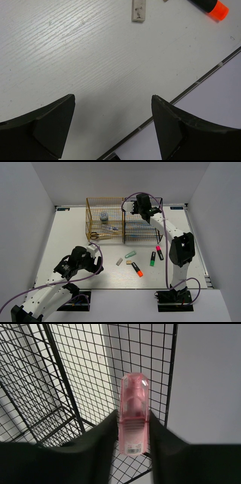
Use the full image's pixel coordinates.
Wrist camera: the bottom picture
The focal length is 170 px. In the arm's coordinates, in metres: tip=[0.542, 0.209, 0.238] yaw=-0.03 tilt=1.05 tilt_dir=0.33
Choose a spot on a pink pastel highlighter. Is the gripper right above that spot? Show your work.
Pink pastel highlighter: pixel (134, 403)
Where the gripper would land: (5, 359)
Error right in the image: about -0.009 m (measured parallel to the ground, though from here the point appears right of the landing spot)
Error up in the image: about 0.017 m (measured parallel to the ground, though from here the point appears below the landing spot)
Image right, in the arm's axes = (cos(yaw), sin(yaw)) = (cos(-0.03), sin(-0.03)) = (1.000, -0.030)
Image up, in the arm's axes = (-sin(yaw), cos(yaw)) = (0.030, 1.000)
Move = error right * image right + error up * image up = -0.009 * (1.000, -0.030) + 0.017 * (0.030, 1.000) = (-0.008, 0.017) m
New position = tip + move = (0.542, 0.209) + (-0.008, 0.017) = (0.534, 0.226) m
Distance to move = sqrt((-0.008)^2 + 0.017^2) = 0.019 m
Lined up (within 0.02 m)? 0.019 < 0.02, so yes
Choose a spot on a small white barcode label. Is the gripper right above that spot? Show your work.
Small white barcode label: pixel (134, 450)
Where the gripper would land: (5, 359)
Error right in the image: about -0.016 m (measured parallel to the ground, though from here the point appears right of the landing spot)
Error up in the image: about -0.027 m
Image right, in the arm's axes = (cos(yaw), sin(yaw)) = (cos(-0.03), sin(-0.03)) = (1.000, -0.030)
Image up, in the arm's axes = (-sin(yaw), cos(yaw)) = (0.030, 1.000)
Move = error right * image right + error up * image up = -0.016 * (1.000, -0.030) + (-0.027) * (0.030, 1.000) = (-0.017, -0.027) m
New position = tip + move = (0.542, 0.209) + (-0.017, -0.027) = (0.525, 0.182) m
Distance to move = sqrt((-0.017)^2 + (-0.027)^2) = 0.032 m
Lined up (within 0.02 m)? 0.032 >= 0.02, so no
